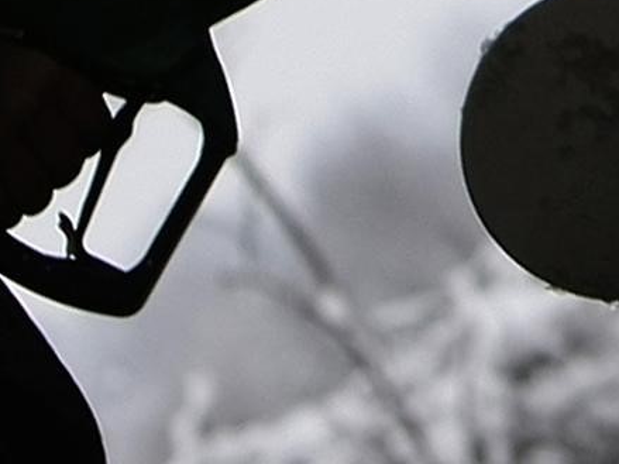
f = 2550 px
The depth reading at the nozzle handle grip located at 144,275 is 1183 millimeters.
